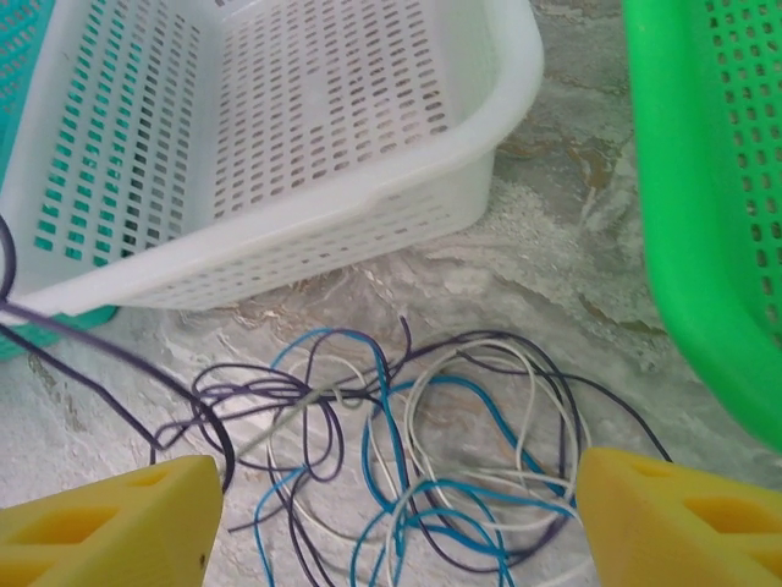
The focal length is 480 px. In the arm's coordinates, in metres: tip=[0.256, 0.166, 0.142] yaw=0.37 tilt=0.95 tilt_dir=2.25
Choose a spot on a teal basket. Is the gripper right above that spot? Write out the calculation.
Teal basket: pixel (22, 33)
Spot straight below the gripper: (515, 498)
Offset right in the picture ≈ -0.252 m
Offset up in the picture ≈ 0.275 m
Picture right, in the arm's axes = (cos(yaw), sin(yaw)) = (cos(0.37), sin(0.37)) = (0.932, 0.362)
Picture up, in the arm's axes = (-sin(yaw), cos(yaw)) = (-0.362, 0.932)
Move = offset right × picture right + offset up × picture up = -0.252 × (0.932, 0.362) + 0.275 × (-0.362, 0.932) = (-0.334, 0.165) m
New position = tip + move = (0.256, 0.166) + (-0.334, 0.165) = (-0.078, 0.331) m
Length of the move = √((-0.334)² + 0.165²) = 0.373 m
Lined up (within 0.02 m)? 0.373 ≥ 0.02, so no
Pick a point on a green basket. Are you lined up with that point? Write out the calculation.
Green basket: pixel (717, 318)
Spot straight below the gripper: (515, 498)
Offset right in the picture ≈ 0.068 m
Offset up in the picture ≈ 0.032 m
Picture right, in the arm's axes = (cos(yaw), sin(yaw)) = (cos(0.37), sin(0.37)) = (0.932, 0.362)
Picture up, in the arm's axes = (-sin(yaw), cos(yaw)) = (-0.362, 0.932)
Move = offset right × picture right + offset up × picture up = 0.068 × (0.932, 0.362) + 0.032 × (-0.362, 0.932) = (0.052, 0.054) m
New position = tip + move = (0.256, 0.166) + (0.052, 0.054) = (0.308, 0.220) m
Length of the move = √(0.052² + 0.054²) = 0.075 m
Lined up (within 0.02 m)? 0.075 ≥ 0.02, so no
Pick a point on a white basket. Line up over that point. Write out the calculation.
White basket: pixel (218, 152)
Spot straight below the gripper: (515, 498)
Offset right in the picture ≈ -0.183 m
Offset up in the picture ≈ 0.241 m
Picture right, in the arm's axes = (cos(yaw), sin(yaw)) = (cos(0.37), sin(0.37)) = (0.932, 0.362)
Picture up, in the arm's axes = (-sin(yaw), cos(yaw)) = (-0.362, 0.932)
Move = offset right × picture right + offset up × picture up = -0.183 × (0.932, 0.362) + 0.241 × (-0.362, 0.932) = (-0.258, 0.158) m
New position = tip + move = (0.256, 0.166) + (-0.258, 0.158) = (-0.002, 0.324) m
Length of the move = √((-0.258)² + 0.158²) = 0.303 m
Lined up before moving (within 0.02 m)? 0.303 ≥ 0.02, so no
